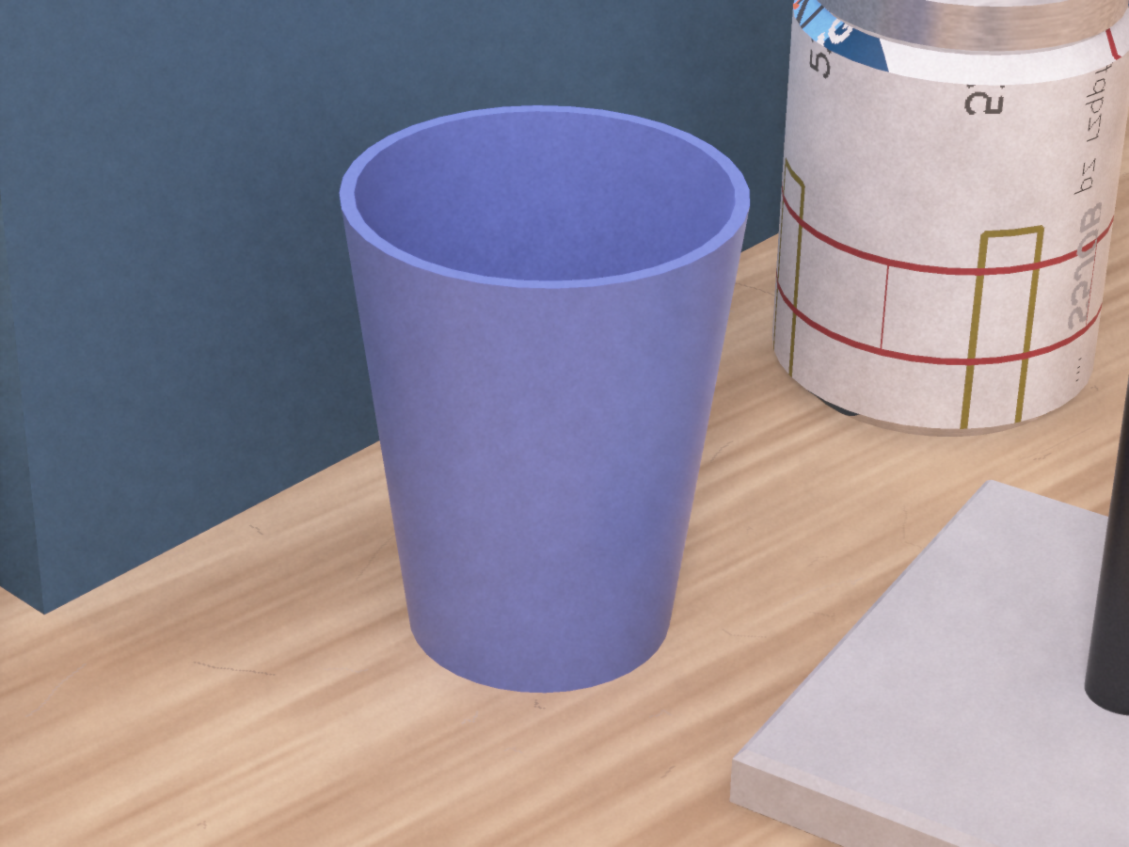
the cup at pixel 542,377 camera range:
53.0 cm
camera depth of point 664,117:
71.0 cm
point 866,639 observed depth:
57.6 cm
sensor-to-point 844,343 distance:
66.7 cm
